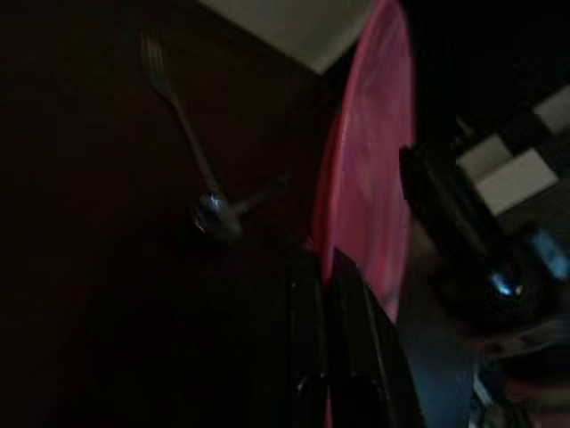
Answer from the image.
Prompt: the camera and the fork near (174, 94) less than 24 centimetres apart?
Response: no

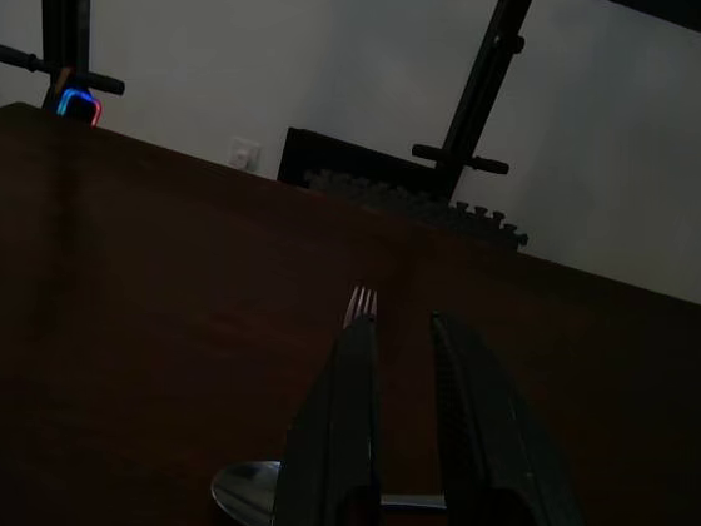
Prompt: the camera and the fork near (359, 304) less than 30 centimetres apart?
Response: no

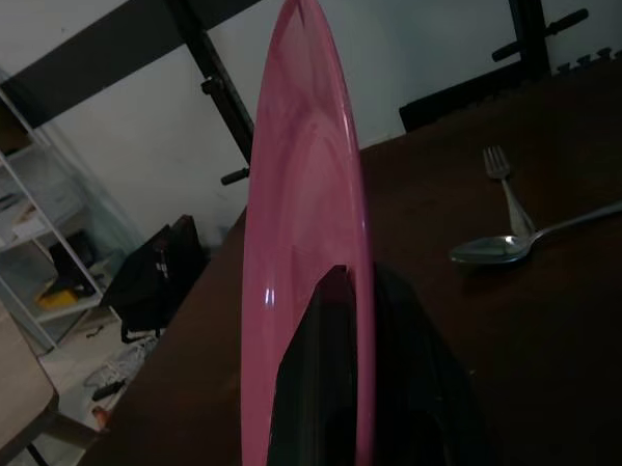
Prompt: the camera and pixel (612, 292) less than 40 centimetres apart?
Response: yes

